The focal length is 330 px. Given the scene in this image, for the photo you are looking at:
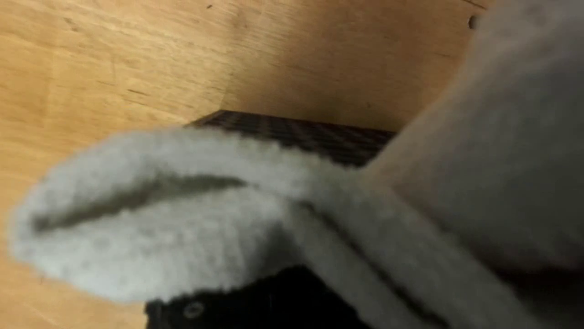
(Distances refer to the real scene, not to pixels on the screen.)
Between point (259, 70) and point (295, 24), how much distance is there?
0.116ft

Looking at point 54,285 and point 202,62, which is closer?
point 202,62

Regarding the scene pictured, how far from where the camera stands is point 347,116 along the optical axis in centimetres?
21.9

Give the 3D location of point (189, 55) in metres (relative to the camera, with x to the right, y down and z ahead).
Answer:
(-0.063, -0.068, 0.203)

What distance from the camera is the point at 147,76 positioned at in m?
0.204

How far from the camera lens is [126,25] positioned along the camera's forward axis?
0.197 meters

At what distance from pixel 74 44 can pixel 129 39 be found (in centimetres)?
3.2

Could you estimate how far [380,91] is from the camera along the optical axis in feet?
0.713

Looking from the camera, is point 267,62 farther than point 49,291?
No

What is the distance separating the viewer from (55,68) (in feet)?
0.653

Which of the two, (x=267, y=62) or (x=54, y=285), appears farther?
(x=54, y=285)

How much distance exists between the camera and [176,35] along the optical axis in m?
0.200

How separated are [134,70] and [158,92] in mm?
18

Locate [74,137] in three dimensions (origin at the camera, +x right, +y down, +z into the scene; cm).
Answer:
(-13.6, -1.8, 20.8)

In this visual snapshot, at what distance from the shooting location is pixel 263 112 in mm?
214

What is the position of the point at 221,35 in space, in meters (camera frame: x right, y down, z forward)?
(-0.044, -0.079, 0.202)

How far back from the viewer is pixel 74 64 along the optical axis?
0.654ft

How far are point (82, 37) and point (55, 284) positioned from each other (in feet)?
0.539

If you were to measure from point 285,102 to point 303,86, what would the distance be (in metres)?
0.015

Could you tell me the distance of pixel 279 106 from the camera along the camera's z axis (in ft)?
0.703

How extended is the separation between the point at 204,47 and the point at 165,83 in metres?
0.033
